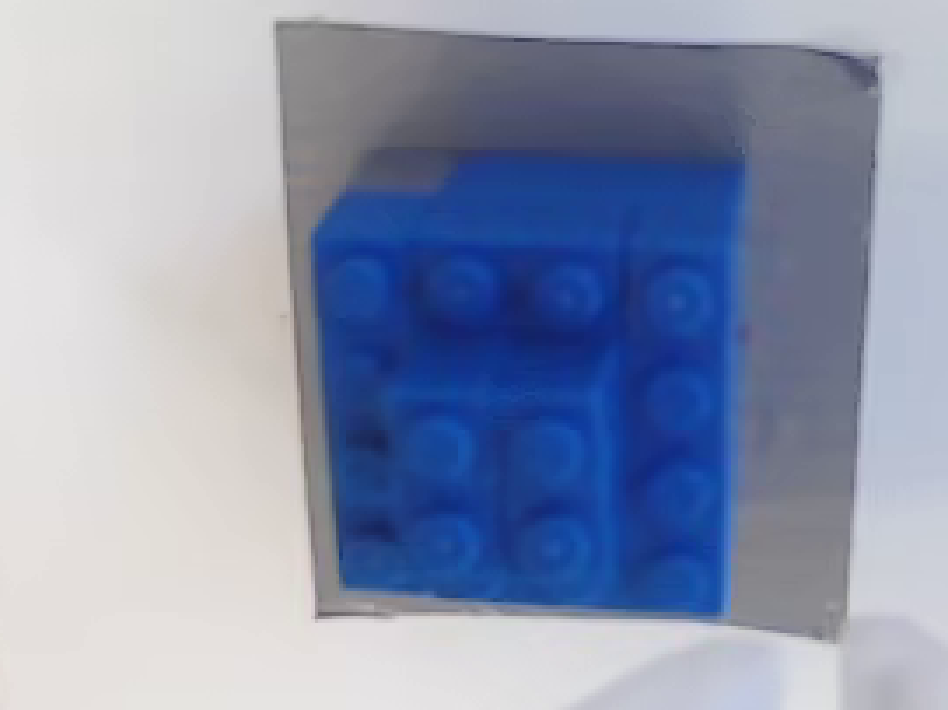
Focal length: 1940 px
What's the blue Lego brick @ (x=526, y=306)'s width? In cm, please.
Approximately 3.2 cm.
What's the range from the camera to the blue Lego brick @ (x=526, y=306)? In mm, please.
Around 146 mm.
